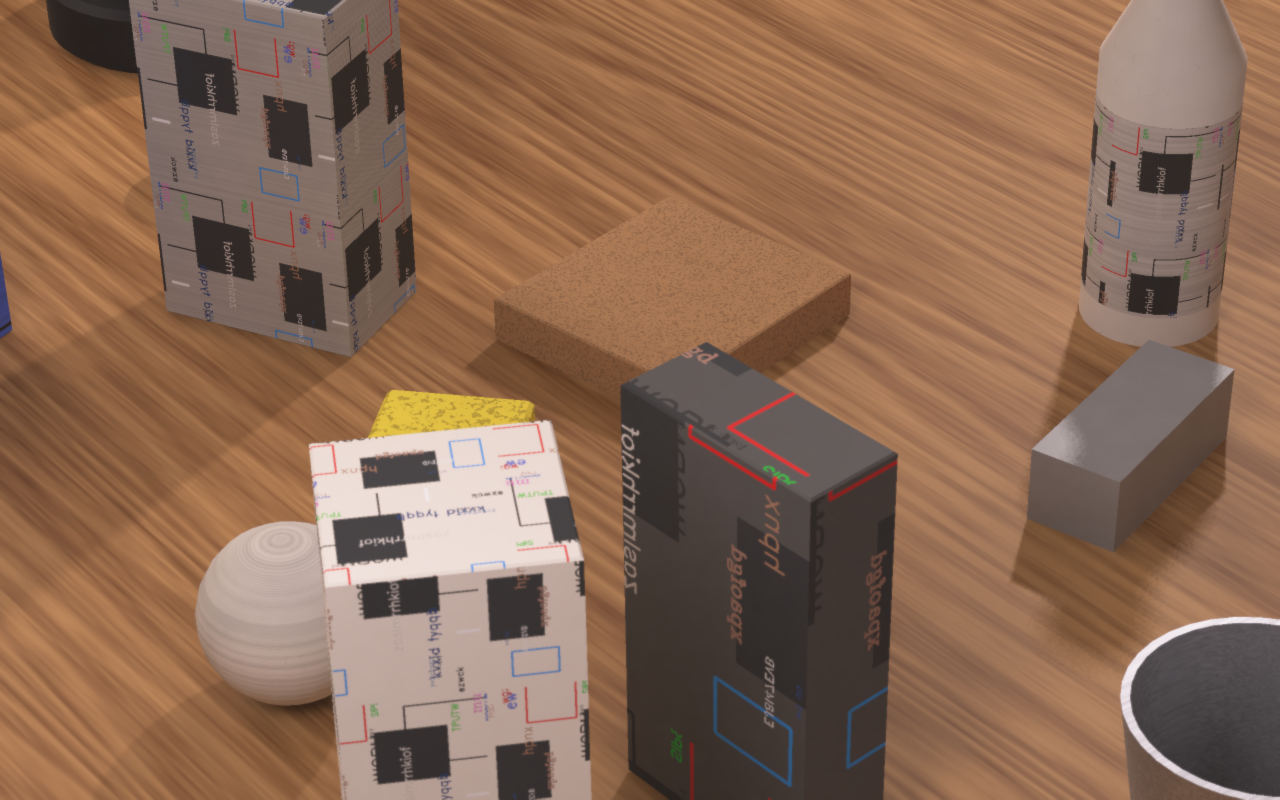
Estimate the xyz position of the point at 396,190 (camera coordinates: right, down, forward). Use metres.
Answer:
(-0.105, -0.091, 1.282)

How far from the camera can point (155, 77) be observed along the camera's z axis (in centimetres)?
124.3

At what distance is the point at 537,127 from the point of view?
1.448m

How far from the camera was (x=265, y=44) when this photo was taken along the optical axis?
3.965ft

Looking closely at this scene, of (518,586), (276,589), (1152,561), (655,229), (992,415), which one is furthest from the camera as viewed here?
(655,229)

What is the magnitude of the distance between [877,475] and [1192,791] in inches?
5.39

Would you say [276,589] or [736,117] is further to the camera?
[736,117]

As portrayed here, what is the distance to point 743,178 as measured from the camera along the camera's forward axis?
1.404 meters

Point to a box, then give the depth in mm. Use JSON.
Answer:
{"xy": [753, 587], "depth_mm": 949}

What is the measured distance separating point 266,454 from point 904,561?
26.8 cm

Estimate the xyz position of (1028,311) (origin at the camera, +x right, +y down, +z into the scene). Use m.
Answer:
(0.171, -0.039, 1.303)

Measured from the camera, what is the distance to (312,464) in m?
0.857

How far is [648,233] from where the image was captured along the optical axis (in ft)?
4.332

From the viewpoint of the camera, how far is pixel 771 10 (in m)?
1.550

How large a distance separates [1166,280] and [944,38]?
30.2 cm

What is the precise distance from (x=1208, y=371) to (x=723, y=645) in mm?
317

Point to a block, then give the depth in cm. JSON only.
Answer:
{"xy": [1129, 445], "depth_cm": 115.9}

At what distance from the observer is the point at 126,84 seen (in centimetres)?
149.2

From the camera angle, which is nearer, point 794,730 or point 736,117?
point 794,730
